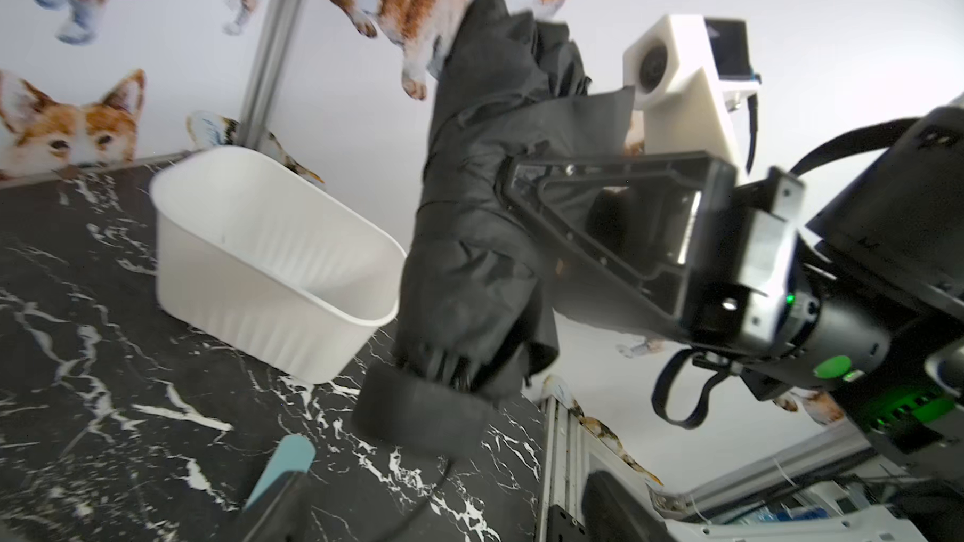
(1) Tell me the sideways offset of the white storage box seen at 291,330 relative to the end effector.
Solution: Left 154 mm
(2) Along the approach direction, how far is the white storage box seen at 291,330 past the fingertips?
Solution: Approximately 234 mm
